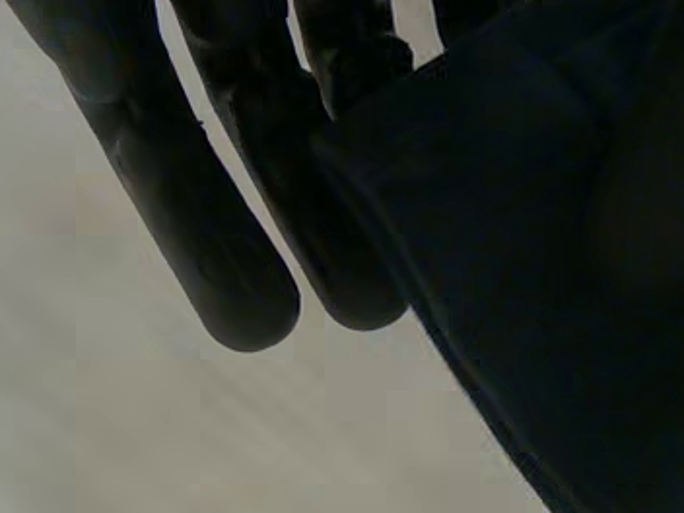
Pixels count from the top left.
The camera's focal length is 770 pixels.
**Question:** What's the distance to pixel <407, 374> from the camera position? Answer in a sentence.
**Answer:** Seen from the camera, pixel <407, 374> lies at a depth of 573 millimetres.

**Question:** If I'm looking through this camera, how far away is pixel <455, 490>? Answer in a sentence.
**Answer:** From the lens, pixel <455, 490> is about 576 millimetres away.

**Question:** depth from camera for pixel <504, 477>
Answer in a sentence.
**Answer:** Measured from the camera, pixel <504, 477> is 579 millimetres away.

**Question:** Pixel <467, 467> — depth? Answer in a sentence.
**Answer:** Along the camera's viewing axis, pixel <467, 467> is 577 millimetres out.

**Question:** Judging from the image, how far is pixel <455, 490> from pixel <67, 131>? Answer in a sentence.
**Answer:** The vector from pixel <455, 490> to pixel <67, 131> has a length of 378 millimetres.

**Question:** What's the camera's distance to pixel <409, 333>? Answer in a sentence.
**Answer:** Pixel <409, 333> appears at a camera distance of 572 millimetres.

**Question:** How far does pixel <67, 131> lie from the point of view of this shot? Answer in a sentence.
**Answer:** Looking through the camera, pixel <67, 131> is about 549 millimetres away.

